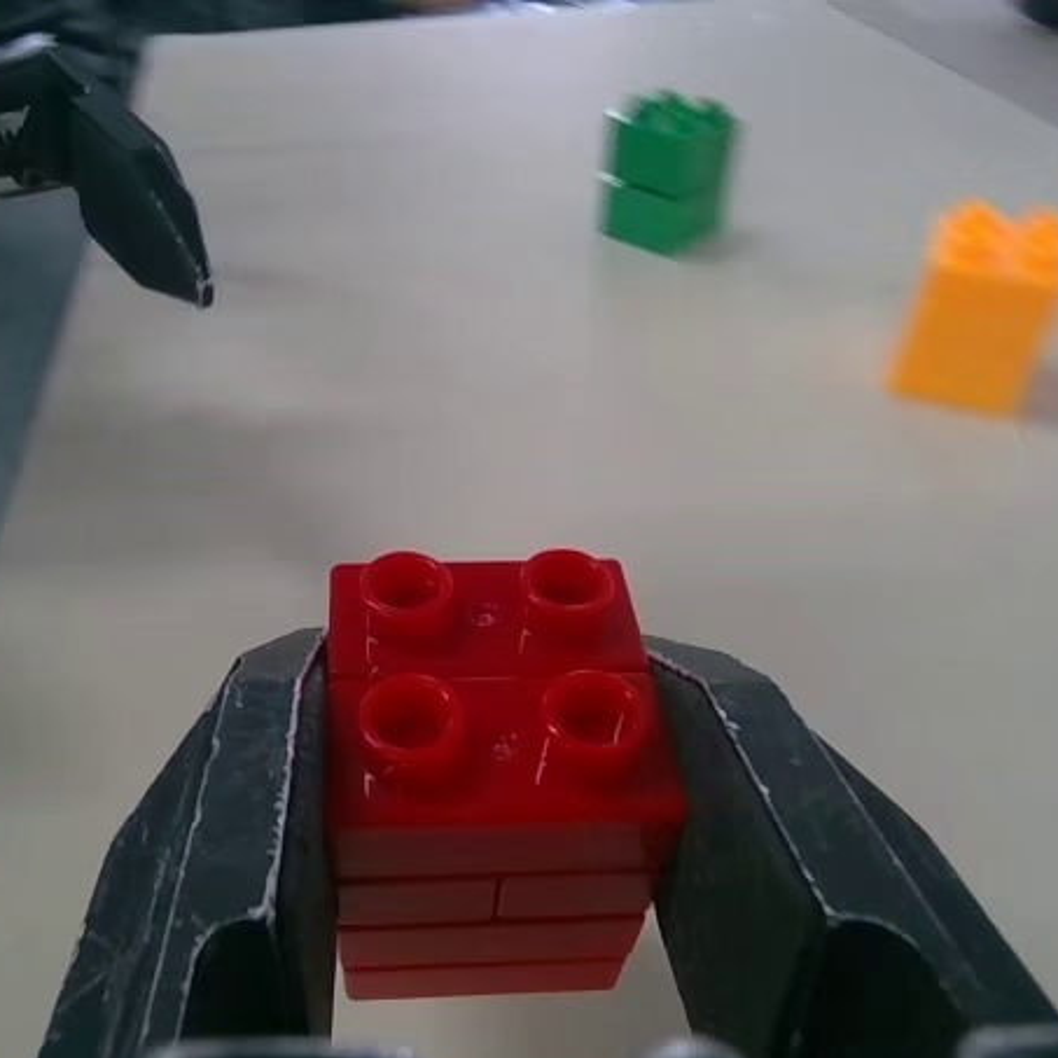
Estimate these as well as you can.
The distance separating the yellow-orange cube at x=1000, y=274 and the green cube at x=673, y=141 is roughly 11.0 centimetres.
Side to side, the width of the green cube at x=673, y=141 is about 3.8 centimetres.
Between the yellow-orange cube at x=1000, y=274 and the green cube at x=673, y=141, the object deeper in the scene is the green cube.
Measured along its longest side, the yellow-orange cube at x=1000, y=274 is about 4.8 centimetres.
